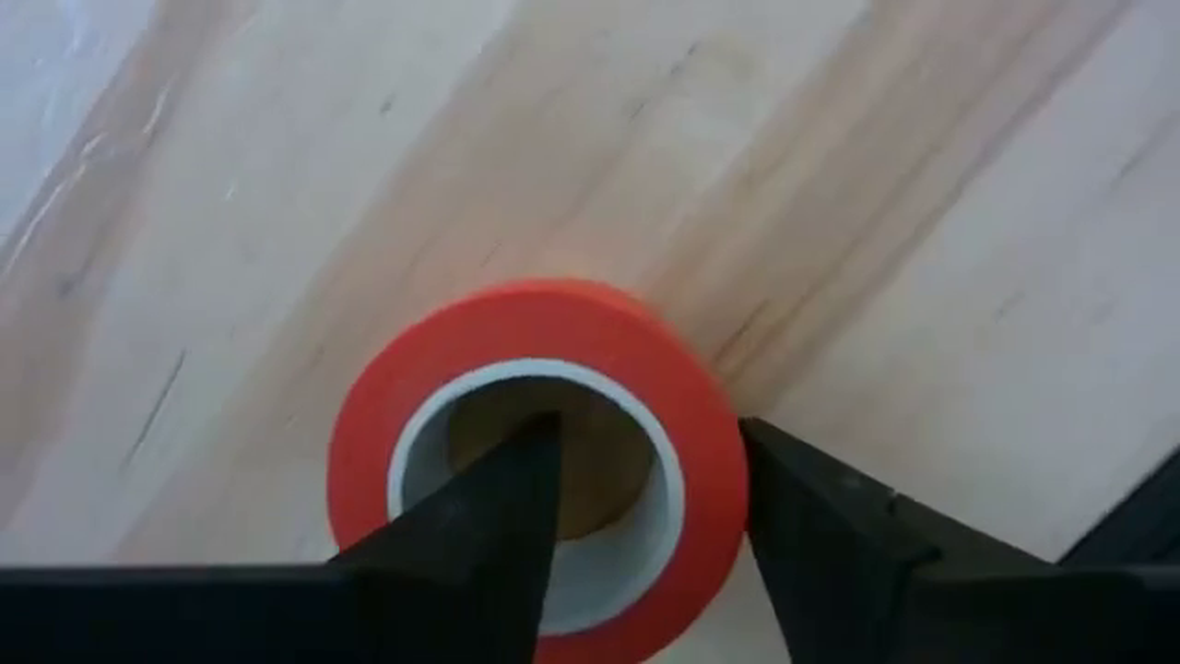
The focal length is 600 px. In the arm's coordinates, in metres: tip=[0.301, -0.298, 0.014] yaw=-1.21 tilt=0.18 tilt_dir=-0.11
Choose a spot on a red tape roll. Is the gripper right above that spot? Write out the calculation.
Red tape roll: at (537, 321)
Where the gripper would land: (649, 442)
Offset right in the image ≈ -0.019 m
Offset up in the image ≈ 0.025 m
Image right, in the arm's axes = (cos(yaw), sin(yaw)) = (cos(-1.21), sin(-1.21)) = (0.353, -0.936)
Image up, in the arm's axes = (-sin(yaw), cos(yaw)) = (0.936, 0.353)
Move = offset right × image right + offset up × image up = -0.019 × (0.353, -0.936) + 0.025 × (0.936, 0.353) = (0.017, 0.027) m
Target = tip + move = (0.301, -0.298) + (0.017, 0.027) = (0.318, -0.271) m
Length of the move = √(0.017² + 0.027²) = 0.032 m
Lined up (within 0.02 m)? 0.032 ≥ 0.02, so no
